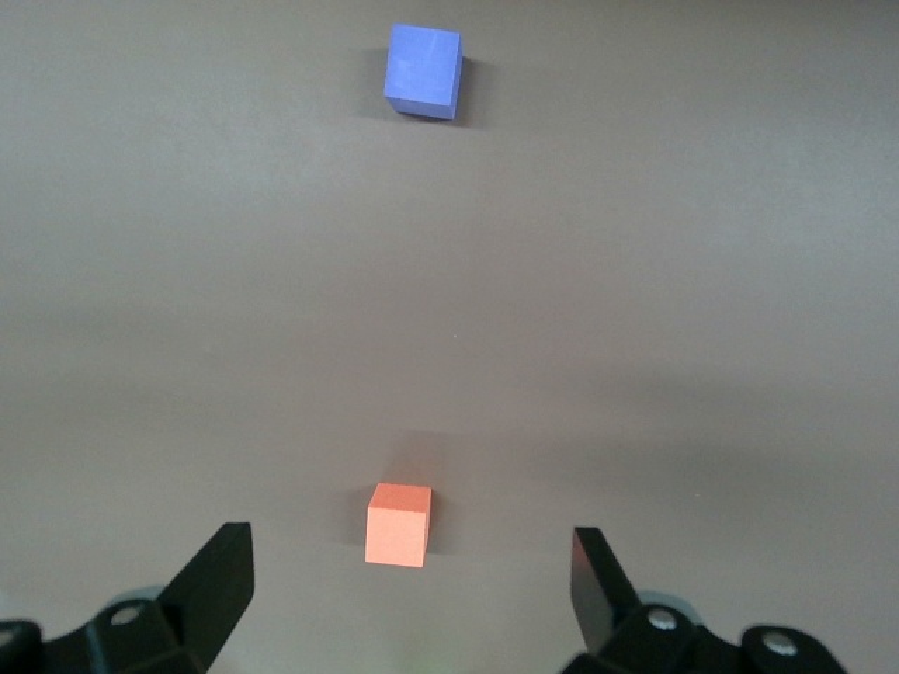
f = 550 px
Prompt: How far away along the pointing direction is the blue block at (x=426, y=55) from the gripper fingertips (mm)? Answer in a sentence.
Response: The forward distance from the fingertips along the gripper's axis to the blue block at (x=426, y=55) is 334 millimetres.

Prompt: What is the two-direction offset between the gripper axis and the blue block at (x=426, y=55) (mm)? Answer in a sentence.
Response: The in-plane displacement from the gripper axis to the blue block at (x=426, y=55) amounts to 9 millimetres to the left and 267 millimetres up.

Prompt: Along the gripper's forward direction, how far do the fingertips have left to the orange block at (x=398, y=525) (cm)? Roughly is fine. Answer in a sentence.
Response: Along the gripper's pointing direction, the orange block at (x=398, y=525) lies ahead of the fingertips by 38 centimetres.

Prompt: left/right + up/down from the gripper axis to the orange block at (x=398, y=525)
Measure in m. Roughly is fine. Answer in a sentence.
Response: The sideways and vertical offset from the gripper's axis to the orange block at (x=398, y=525) is 0.04 metres to the left and 0.18 metres down.

